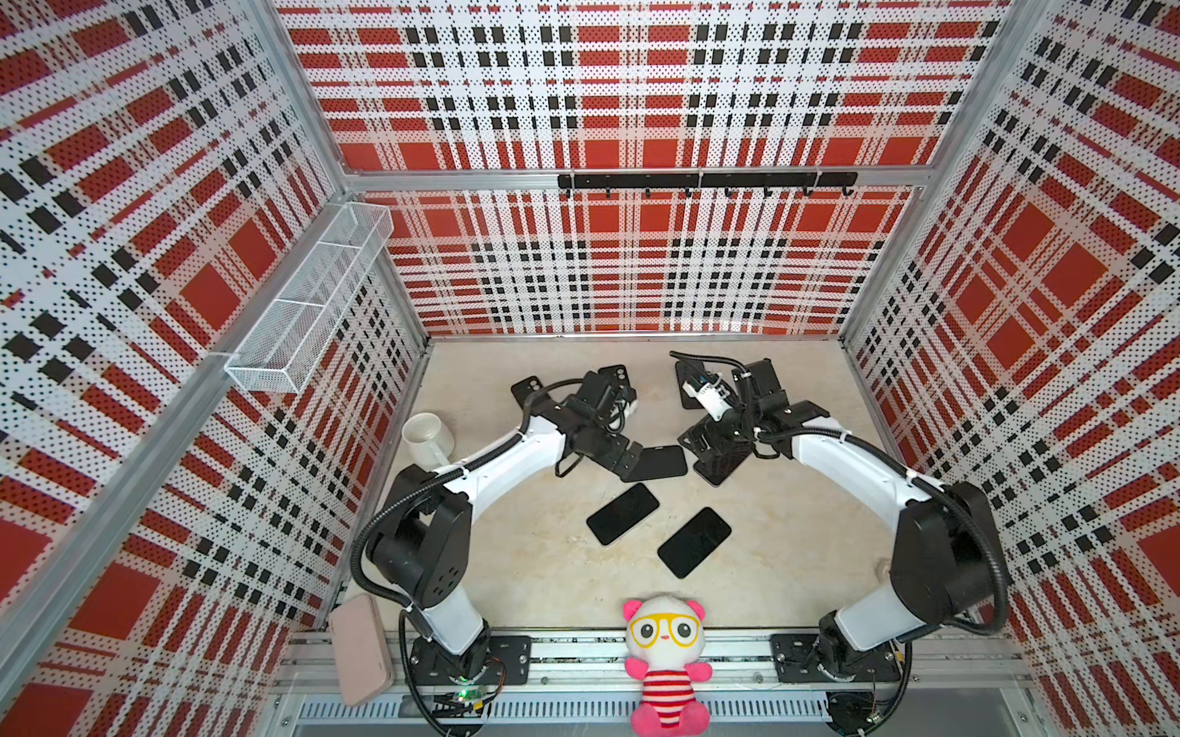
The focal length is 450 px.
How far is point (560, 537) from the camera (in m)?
0.888
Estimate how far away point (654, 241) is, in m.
1.061
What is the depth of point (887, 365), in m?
1.108
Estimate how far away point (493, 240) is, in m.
1.046
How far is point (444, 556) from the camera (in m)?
0.449
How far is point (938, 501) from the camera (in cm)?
47.1
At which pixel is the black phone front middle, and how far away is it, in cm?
(637, 502), 93.0 cm
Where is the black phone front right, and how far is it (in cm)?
(699, 538), 87.7 cm
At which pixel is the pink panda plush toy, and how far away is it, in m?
(666, 635), 0.704 m
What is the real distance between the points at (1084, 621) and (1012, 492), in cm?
19.4
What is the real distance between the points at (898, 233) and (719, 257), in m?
0.390
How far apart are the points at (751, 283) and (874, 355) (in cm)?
37.1
